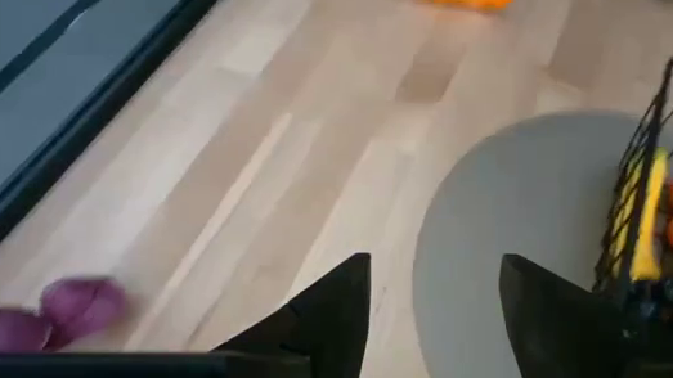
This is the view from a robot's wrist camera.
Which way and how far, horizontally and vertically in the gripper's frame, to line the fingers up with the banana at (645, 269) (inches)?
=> right: 7.4 in, then down: 4.1 in
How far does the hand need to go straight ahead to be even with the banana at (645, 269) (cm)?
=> roughly 19.8 cm
